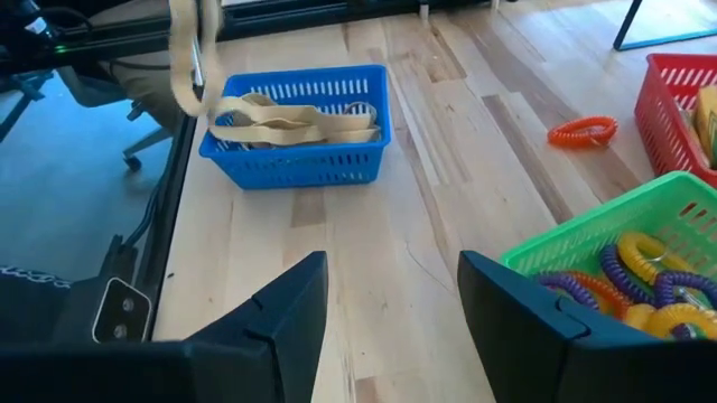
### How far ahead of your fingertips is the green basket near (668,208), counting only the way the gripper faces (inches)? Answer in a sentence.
Counting only the direction the gripper points, the green basket near (668,208) is ahead of the jaw tips by 5.3 in.

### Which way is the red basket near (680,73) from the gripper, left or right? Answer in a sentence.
The lateral correction needed for the red basket near (680,73) is to the right.

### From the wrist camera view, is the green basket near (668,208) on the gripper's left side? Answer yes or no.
No.

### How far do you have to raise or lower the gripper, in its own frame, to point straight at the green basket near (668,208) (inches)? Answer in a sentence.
The TCP, moving up or down in the gripper frame to center on the green basket near (668,208), needs to go 1.4 in down.

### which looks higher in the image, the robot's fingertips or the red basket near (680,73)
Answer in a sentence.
The red basket near (680,73) is higher in the image.

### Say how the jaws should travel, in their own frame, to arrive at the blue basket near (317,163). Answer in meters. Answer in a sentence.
In gripper coordinates, the offset from the fingertips to the blue basket near (317,163) is 0.051 m left, 0.020 m down and 0.196 m forward.

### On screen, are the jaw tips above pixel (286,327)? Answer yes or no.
Yes.

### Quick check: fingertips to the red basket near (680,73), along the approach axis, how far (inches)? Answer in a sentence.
Counting only the direction the gripper points, the red basket near (680,73) is ahead of the jaw tips by 10.1 in.

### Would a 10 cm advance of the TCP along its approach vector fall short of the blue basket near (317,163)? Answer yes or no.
Yes.

